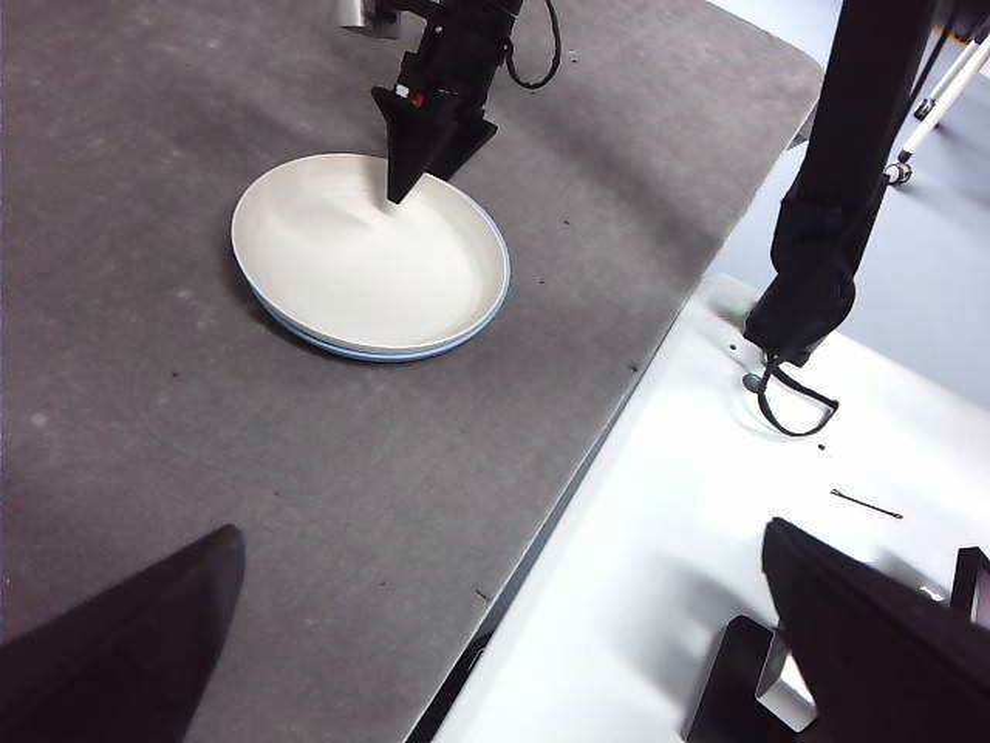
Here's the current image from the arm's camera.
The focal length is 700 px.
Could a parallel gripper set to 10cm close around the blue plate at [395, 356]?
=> No
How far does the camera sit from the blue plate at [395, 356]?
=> 49.9cm
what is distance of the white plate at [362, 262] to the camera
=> 55.2cm
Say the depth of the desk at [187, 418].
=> 45.1cm
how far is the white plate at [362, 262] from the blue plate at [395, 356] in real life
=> 9.8cm
